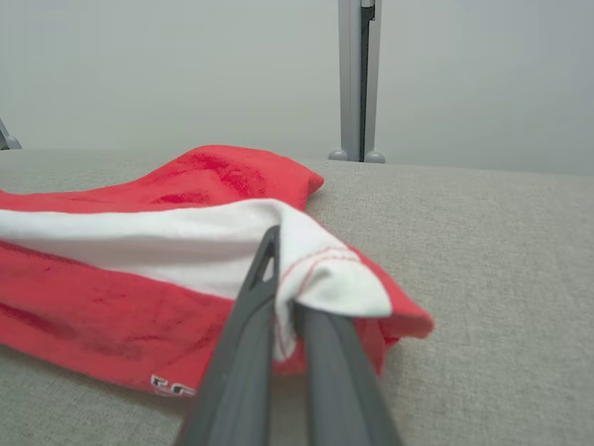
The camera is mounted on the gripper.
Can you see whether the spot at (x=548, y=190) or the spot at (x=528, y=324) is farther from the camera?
spot at (x=548, y=190)
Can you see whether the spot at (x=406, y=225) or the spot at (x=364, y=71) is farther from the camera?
spot at (x=364, y=71)
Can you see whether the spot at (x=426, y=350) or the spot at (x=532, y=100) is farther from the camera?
spot at (x=532, y=100)
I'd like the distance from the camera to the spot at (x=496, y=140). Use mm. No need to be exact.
574
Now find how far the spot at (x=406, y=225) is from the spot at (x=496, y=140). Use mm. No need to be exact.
414
